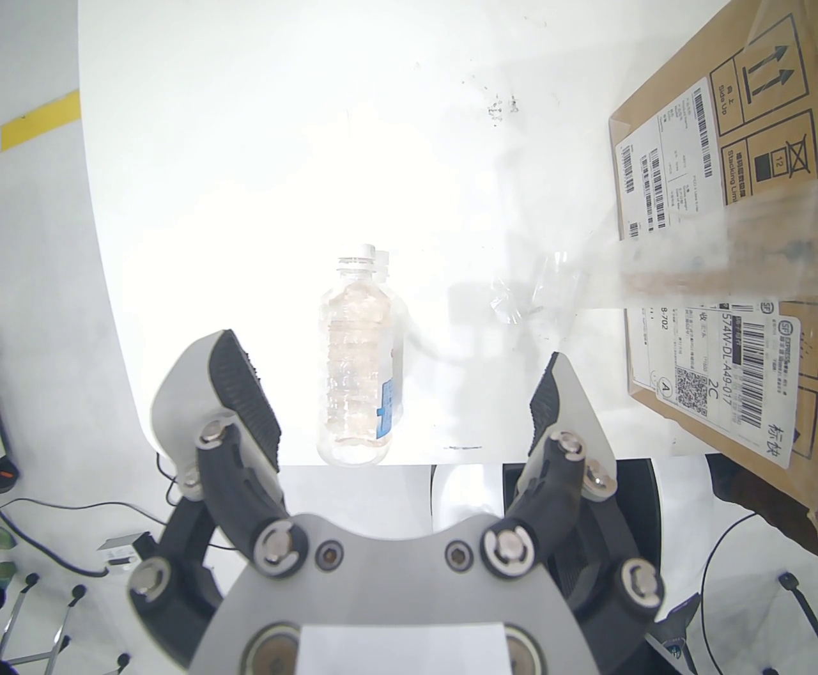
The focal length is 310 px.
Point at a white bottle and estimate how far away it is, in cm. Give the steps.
Location: (356, 312)
Endpoints: (354, 465), (357, 246)
Apparent size = sqrt((357 - 354)**2 + (465 - 246)**2) = 219 px
True size ~ 17.8 cm
Depth = focal length * true size / apparent size = 310 * 17.8 / 219 = 25.2 cm
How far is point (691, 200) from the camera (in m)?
0.170
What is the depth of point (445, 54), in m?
0.238
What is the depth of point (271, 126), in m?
0.264
